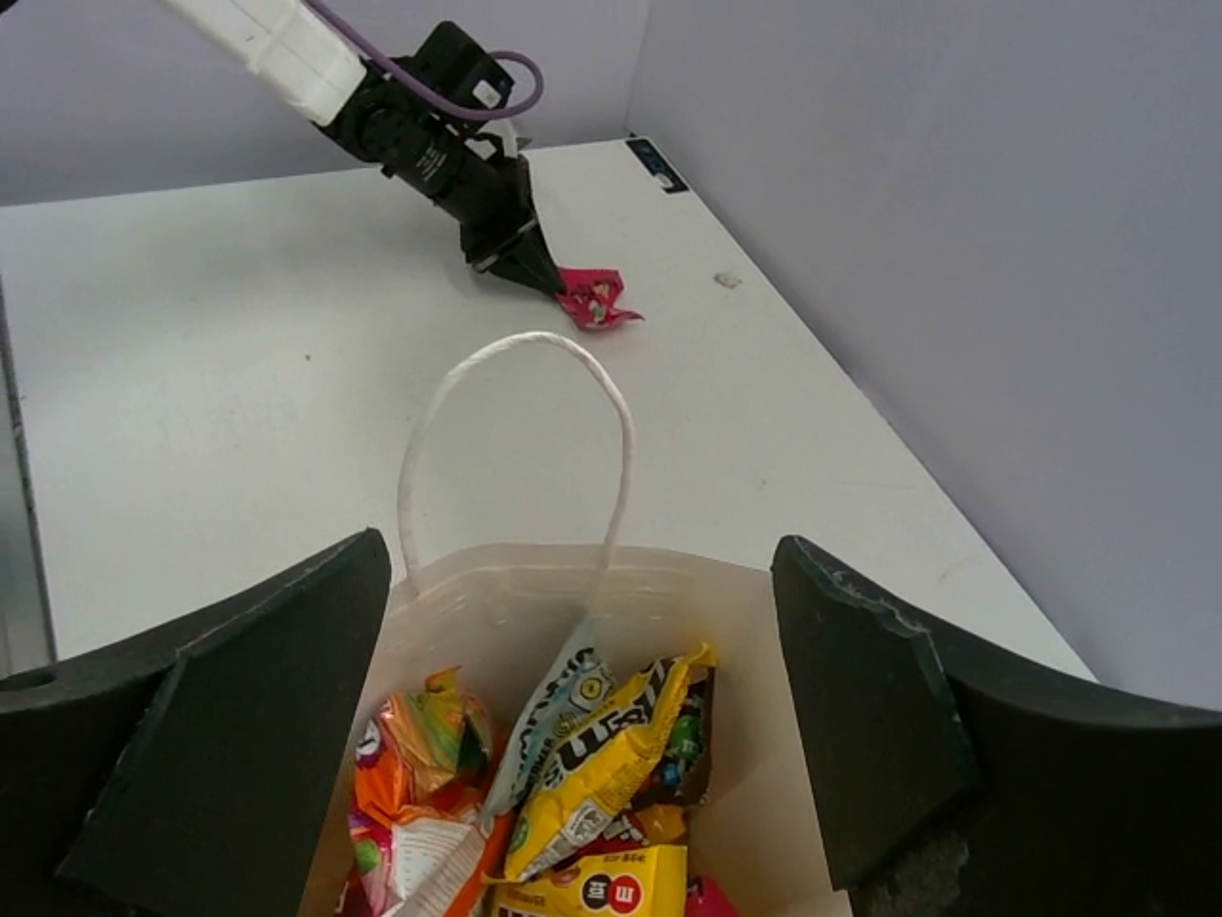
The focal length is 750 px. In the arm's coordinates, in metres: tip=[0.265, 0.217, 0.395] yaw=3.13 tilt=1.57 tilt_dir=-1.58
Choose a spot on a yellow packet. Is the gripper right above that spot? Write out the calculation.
Yellow packet: pixel (600, 765)
Where the gripper would land: (489, 800)
Offset right in the picture ≈ 0.044 m
Offset up in the picture ≈ 0.018 m
Picture right, in the arm's axes = (cos(yaw), sin(yaw)) = (cos(3.13), sin(3.13)) = (-1.000, 0.012)
Picture up, in the arm's axes = (-sin(yaw), cos(yaw)) = (-0.012, -1.000)
Move = offset right · picture right + offset up · picture up = 0.044 · (-1.000, 0.012) + 0.018 · (-0.012, -1.000) = (-0.044, -0.017) m
Target = tip + move = (0.265, 0.217) + (-0.044, -0.017) = (0.221, 0.200) m
Distance to move = √((-0.044)² + (-0.017)²) = 0.047 m
Lined up (within 0.02 m)? 0.047 ≥ 0.02, so no
